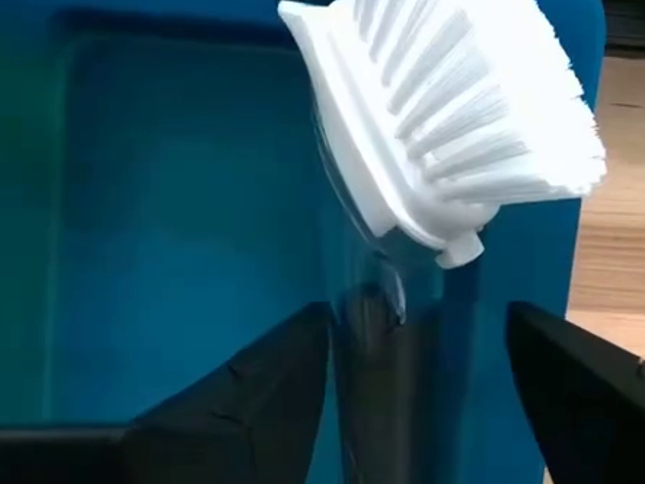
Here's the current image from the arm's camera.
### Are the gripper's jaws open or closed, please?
They are open.

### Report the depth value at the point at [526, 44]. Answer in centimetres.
About 7.8 cm from the camera.

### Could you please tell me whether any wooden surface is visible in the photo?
Yes, a light wood-grain surface is visible along the right side.

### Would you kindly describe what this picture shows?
A white-bristled brush with a clear handle is positioned between dark gripper fingers over a blue tray or bin, with a light wooden surface to the right.

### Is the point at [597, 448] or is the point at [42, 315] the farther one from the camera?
The point at [42, 315] lies farther out.

